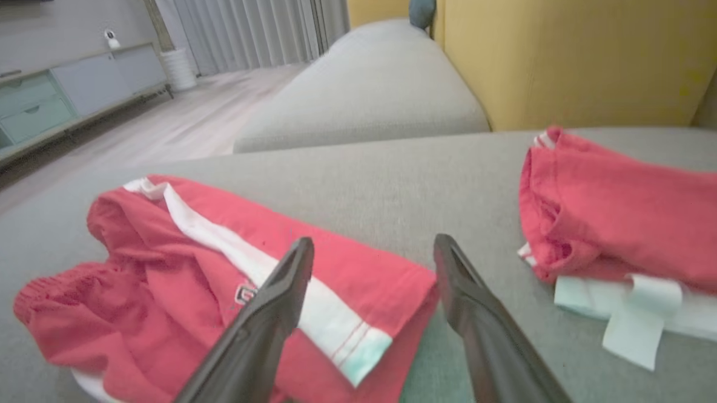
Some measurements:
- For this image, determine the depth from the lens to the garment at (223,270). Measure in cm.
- ~17.7 cm
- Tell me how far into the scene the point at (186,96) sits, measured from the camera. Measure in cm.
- ~290.7 cm
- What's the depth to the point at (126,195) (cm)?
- ~25.3 cm
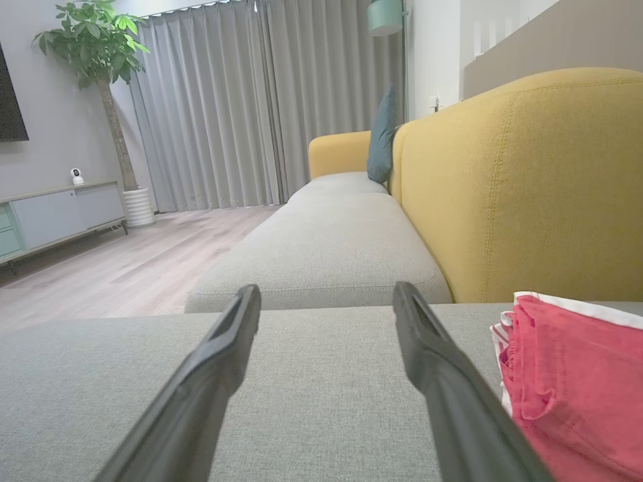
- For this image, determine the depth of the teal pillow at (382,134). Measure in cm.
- ~181.9 cm
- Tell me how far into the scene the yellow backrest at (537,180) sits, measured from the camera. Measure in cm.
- ~49.3 cm
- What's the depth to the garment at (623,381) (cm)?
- ~17.8 cm
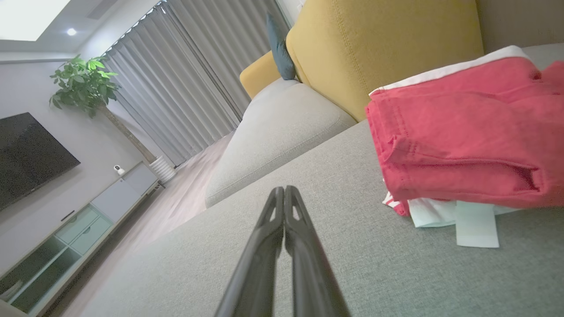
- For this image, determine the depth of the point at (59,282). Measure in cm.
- ~160.5 cm
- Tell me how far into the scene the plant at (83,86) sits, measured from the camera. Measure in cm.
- ~267.3 cm
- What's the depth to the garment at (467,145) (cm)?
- ~15.1 cm
